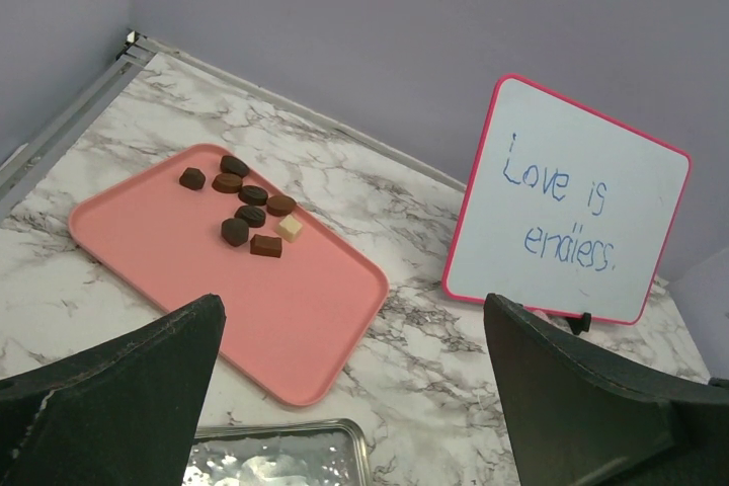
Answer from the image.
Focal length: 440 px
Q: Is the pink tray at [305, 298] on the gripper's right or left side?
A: Left, I think.
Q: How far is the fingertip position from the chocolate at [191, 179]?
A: Looks like 423 mm.
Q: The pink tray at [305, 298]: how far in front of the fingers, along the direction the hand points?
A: Still 197 mm.
